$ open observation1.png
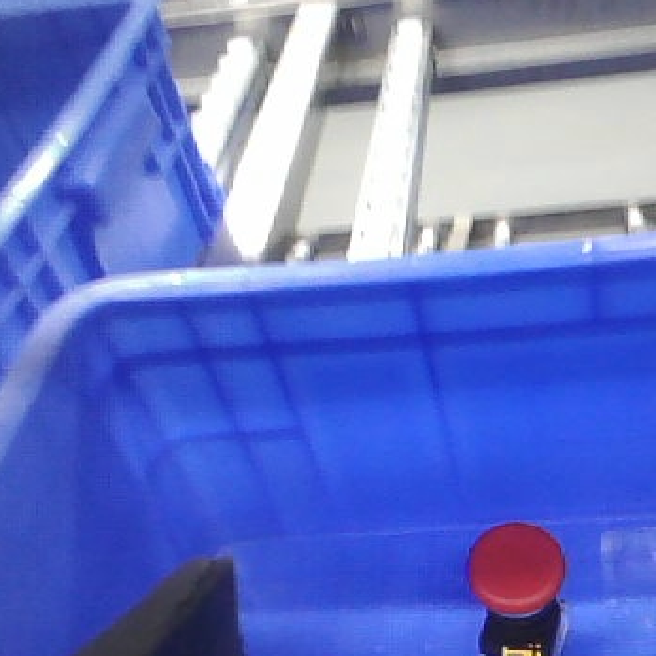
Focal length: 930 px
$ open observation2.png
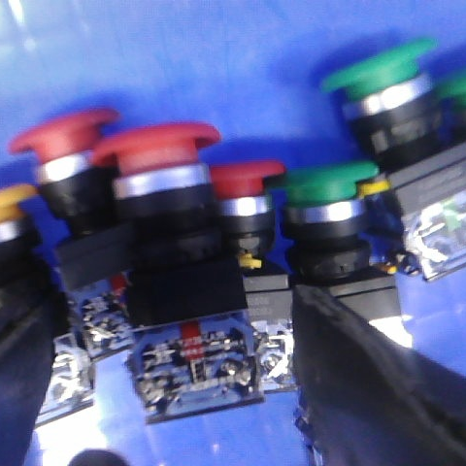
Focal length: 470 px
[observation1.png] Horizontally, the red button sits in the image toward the right.
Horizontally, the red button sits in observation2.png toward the left.
